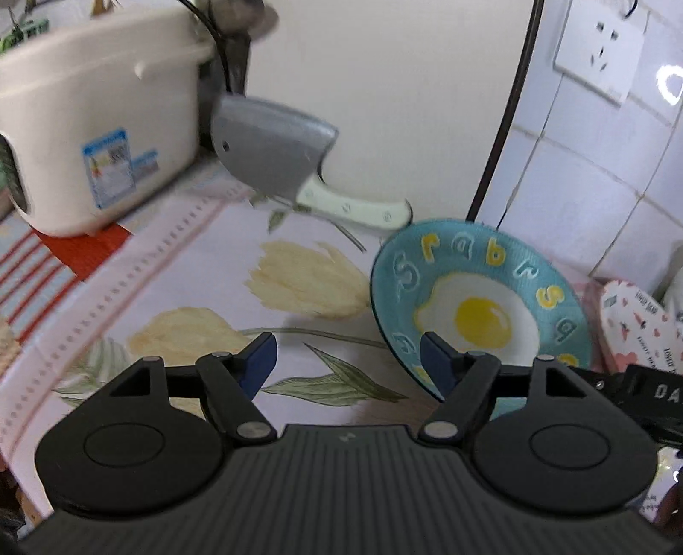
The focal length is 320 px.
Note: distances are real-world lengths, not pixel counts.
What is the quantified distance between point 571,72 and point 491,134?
117 mm

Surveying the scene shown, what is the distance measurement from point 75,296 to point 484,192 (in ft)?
1.252

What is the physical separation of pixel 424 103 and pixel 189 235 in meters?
0.241

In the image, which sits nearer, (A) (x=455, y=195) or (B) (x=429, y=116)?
(B) (x=429, y=116)

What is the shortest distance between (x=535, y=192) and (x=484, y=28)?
18.5 cm

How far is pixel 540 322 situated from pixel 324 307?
19.1 centimetres

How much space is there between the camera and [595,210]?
0.276 meters

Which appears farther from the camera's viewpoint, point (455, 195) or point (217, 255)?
point (455, 195)

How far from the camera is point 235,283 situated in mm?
238

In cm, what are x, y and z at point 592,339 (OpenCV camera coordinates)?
(24.9, 7.5, 24.2)

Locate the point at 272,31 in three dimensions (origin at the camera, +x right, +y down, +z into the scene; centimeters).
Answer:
(-7.3, -23.6, 25.4)

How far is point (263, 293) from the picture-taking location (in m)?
0.235

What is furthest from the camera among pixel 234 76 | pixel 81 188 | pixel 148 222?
pixel 234 76

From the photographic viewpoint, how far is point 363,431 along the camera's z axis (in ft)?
0.198

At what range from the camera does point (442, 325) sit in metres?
0.232

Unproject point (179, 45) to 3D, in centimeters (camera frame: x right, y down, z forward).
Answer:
(-15.7, -20.9, 21.9)

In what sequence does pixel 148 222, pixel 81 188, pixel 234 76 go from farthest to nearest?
pixel 234 76 > pixel 148 222 > pixel 81 188

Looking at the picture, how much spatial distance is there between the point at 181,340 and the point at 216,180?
20.4 centimetres

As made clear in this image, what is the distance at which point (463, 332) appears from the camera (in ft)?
0.750

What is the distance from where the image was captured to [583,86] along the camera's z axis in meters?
0.206

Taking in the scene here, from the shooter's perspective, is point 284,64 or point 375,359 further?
point 284,64

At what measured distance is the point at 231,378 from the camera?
8.2 centimetres

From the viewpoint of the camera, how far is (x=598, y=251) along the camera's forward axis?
0.986 ft
